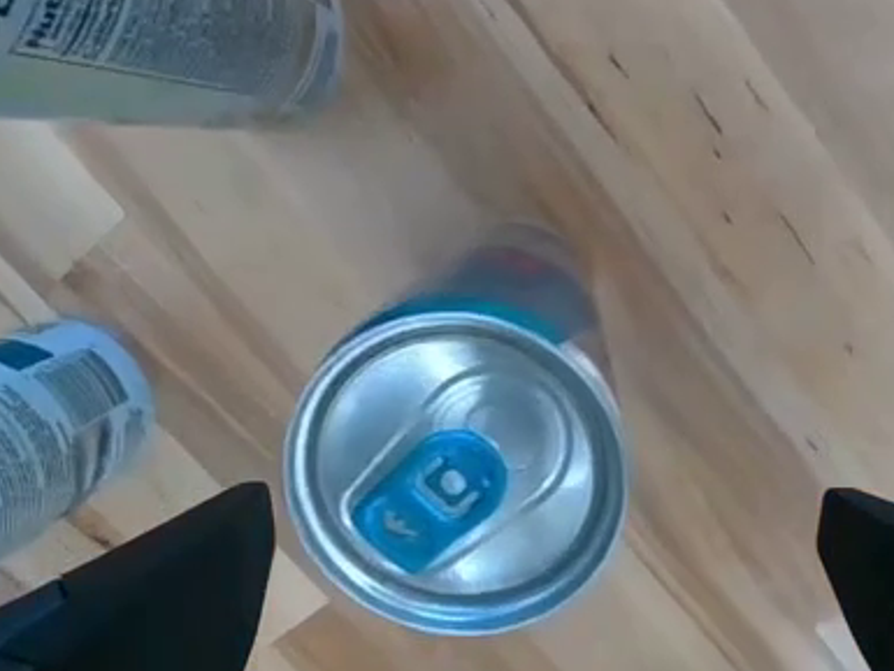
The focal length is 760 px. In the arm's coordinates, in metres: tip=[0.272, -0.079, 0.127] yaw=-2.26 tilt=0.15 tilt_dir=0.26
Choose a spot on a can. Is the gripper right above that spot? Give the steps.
Can: pixel (453, 467)
Spot straight below the gripper: (568, 504)
Offset right in the image ~ -0.016 m
Offset up in the image ~ 0.006 m
Image right, in the arm's axes = (cos(yaw), sin(yaw)) = (cos(-2.26), sin(-2.26)) = (-0.636, -0.772)
Image up, in the arm's axes = (-sin(yaw), cos(yaw)) = (0.772, -0.636)
Move = offset right * image right + offset up * image up = -0.016 * (-0.636, -0.772) + 0.006 * (0.772, -0.636) = (0.015, 0.009) m
New position = tip + move = (0.272, -0.079) + (0.015, 0.009) = (0.287, -0.070) m
Distance to move = sqrt(0.015**2 + 0.009**2) = 0.017 m
Lined up (within 0.02 m)? 0.017 < 0.02, so yes
